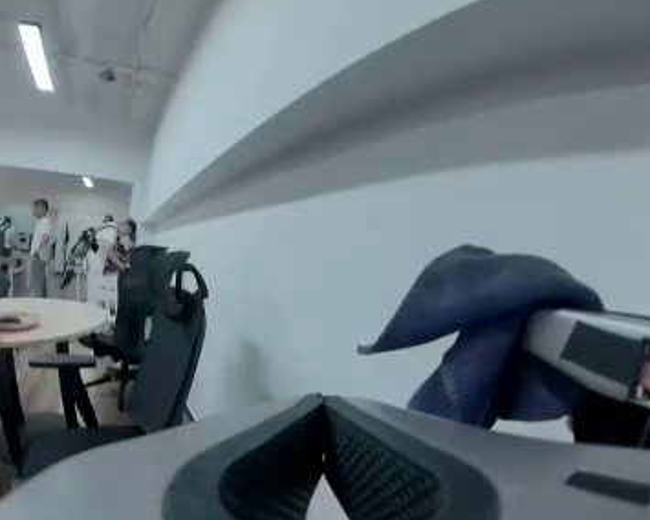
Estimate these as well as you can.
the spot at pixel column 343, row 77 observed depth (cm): 44.1
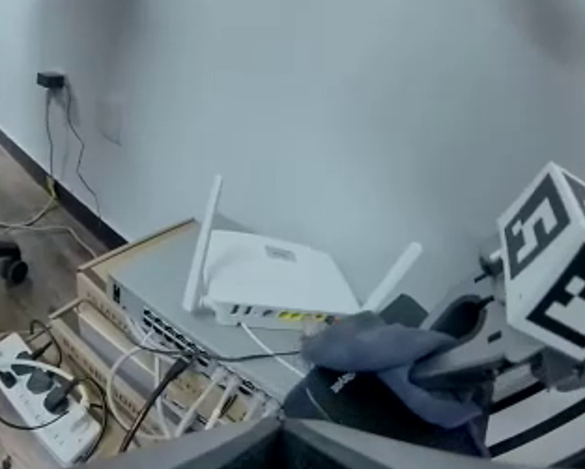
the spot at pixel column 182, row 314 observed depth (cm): 24.9
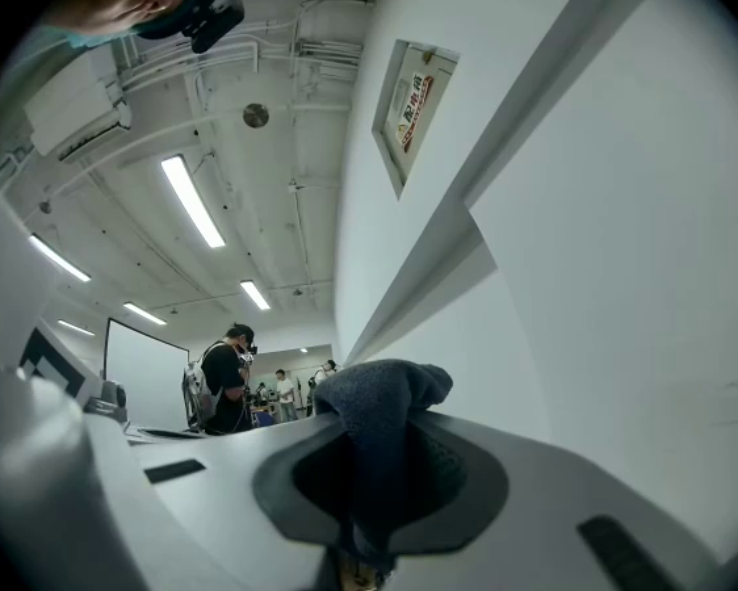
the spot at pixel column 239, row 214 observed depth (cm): 226.0
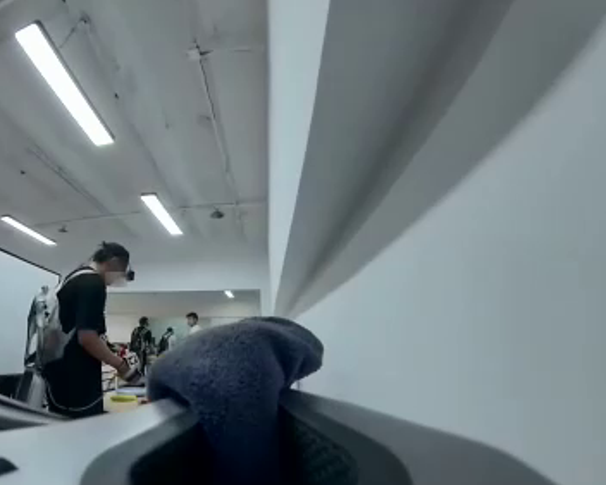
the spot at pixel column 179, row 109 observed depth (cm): 216.0
